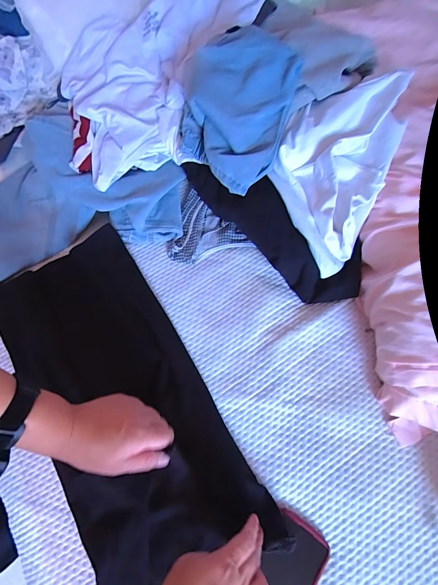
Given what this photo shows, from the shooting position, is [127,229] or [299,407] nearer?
[299,407]

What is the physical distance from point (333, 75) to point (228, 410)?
551mm

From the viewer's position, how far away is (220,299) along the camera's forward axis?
54.6cm

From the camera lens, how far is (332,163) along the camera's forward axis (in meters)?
0.497

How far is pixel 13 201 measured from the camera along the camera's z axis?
631mm

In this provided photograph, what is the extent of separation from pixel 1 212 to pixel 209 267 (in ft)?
1.390

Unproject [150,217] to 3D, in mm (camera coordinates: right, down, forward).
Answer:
(-126, -137, 580)

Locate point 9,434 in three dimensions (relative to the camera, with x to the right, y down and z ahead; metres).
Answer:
(-0.192, 0.131, 0.291)

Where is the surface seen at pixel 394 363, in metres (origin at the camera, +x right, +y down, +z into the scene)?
(0.239, 0.097, 0.433)

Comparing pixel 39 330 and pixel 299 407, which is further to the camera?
pixel 39 330

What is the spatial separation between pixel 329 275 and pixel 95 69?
0.583m

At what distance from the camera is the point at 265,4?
0.579m

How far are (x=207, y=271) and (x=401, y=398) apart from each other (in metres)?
0.351

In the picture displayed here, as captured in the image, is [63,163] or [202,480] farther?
[63,163]

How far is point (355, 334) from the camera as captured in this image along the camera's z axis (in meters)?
0.514

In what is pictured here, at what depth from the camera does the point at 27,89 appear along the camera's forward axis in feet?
2.222

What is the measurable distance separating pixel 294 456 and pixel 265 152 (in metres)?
0.449

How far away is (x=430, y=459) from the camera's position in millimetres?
448

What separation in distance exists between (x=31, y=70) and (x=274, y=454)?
34.51 inches

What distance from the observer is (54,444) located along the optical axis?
32.0 centimetres

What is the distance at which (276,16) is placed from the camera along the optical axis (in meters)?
0.589
